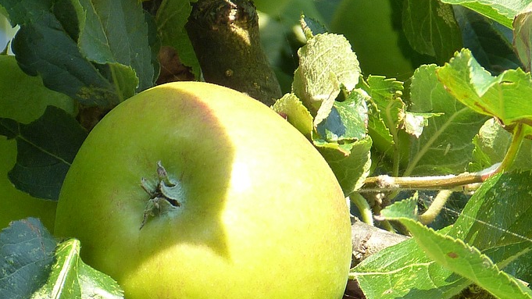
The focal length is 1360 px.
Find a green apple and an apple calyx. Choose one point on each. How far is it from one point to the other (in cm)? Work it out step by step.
Green apple: pixel (208, 234), depth ≈ 32.7 cm
Apple calyx: pixel (160, 194), depth ≈ 33.2 cm
Difference across the image ≈ 1.5 cm
Depth difference = 33.2 - 32.7 = 0.5 cm
Straight-line distance = sqrt(difference across the image^2 + depth difference^2) = sqrt(1.5^2 + 0.5^2) = 1.6 cm
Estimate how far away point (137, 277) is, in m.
0.331
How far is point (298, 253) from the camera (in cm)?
33.0
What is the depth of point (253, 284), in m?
0.325
